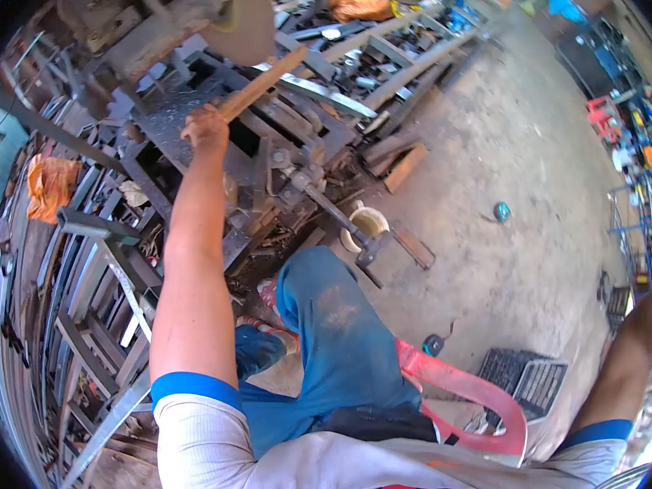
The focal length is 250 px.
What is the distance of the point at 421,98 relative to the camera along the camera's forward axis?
98.8 cm

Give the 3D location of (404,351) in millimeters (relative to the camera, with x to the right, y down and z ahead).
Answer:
(159, 218, 459)

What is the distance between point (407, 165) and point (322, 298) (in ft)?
2.483

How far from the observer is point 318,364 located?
1.420 feet

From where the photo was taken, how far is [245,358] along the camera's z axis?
62.4cm

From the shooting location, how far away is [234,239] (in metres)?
0.667

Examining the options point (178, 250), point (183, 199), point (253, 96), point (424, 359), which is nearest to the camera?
point (178, 250)

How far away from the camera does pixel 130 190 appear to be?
2.456 feet

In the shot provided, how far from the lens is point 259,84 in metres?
0.491

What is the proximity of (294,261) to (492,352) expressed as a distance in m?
1.083

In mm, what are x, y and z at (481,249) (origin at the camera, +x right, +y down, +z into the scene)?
(692, 20, 962)

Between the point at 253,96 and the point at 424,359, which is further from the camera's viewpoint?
the point at 253,96

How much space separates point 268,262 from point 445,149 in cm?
90.4

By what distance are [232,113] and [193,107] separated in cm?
14.9

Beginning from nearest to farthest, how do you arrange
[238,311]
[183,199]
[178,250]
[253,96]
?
1. [178,250]
2. [183,199]
3. [253,96]
4. [238,311]

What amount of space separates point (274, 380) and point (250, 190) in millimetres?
737

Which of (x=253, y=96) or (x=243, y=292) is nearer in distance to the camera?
(x=253, y=96)

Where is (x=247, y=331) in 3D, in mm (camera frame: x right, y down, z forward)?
(-262, 284, 763)

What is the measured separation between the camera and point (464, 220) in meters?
0.970

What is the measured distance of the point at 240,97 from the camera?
1.550 feet

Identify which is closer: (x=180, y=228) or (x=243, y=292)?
(x=180, y=228)

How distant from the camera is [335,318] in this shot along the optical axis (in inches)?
15.96

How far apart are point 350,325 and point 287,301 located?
0.456ft
